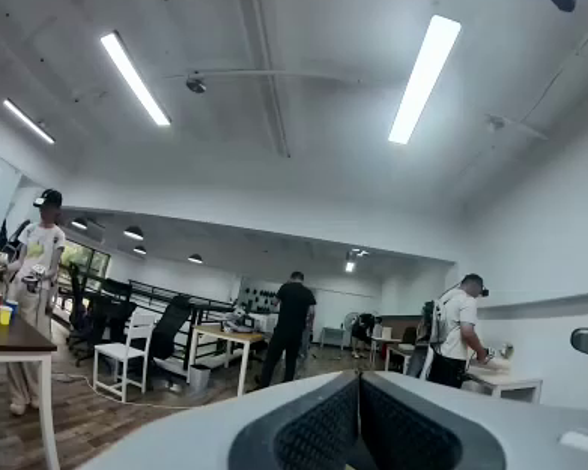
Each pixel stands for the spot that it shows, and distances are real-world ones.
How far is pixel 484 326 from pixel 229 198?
409.7cm

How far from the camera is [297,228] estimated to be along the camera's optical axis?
10.780 ft

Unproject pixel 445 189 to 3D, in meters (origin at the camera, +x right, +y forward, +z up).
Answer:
(2.324, 3.022, 0.785)

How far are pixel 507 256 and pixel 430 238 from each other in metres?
1.191

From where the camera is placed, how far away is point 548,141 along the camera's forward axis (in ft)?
4.453

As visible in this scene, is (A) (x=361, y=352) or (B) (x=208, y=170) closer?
(B) (x=208, y=170)

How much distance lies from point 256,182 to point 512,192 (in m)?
3.605

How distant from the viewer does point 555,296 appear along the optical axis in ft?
3.550

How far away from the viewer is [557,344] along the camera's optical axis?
95.8 cm

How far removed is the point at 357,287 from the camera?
19.973ft

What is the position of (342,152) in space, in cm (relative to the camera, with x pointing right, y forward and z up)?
(68.9, 336.2, 128.0)

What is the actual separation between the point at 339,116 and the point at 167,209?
300.3 centimetres

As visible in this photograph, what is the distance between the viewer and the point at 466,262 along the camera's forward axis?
264.0cm

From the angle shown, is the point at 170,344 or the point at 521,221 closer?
the point at 521,221

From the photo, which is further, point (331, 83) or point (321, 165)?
point (321, 165)

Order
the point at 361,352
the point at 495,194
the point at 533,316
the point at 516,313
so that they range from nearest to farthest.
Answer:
the point at 533,316 → the point at 516,313 → the point at 495,194 → the point at 361,352

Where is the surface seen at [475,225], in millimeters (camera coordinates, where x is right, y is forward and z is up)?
(2587, 2600, 206)

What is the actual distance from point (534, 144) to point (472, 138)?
0.736 m

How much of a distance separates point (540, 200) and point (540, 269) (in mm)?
742

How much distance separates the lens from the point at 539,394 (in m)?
0.942

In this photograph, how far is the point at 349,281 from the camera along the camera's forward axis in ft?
20.254

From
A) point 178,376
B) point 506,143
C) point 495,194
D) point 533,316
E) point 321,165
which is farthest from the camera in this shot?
point 321,165

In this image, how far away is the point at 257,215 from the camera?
3456 millimetres
